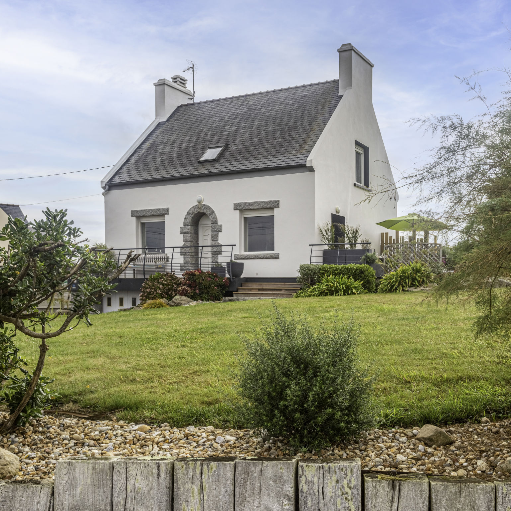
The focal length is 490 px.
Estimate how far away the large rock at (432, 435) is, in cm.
318.6
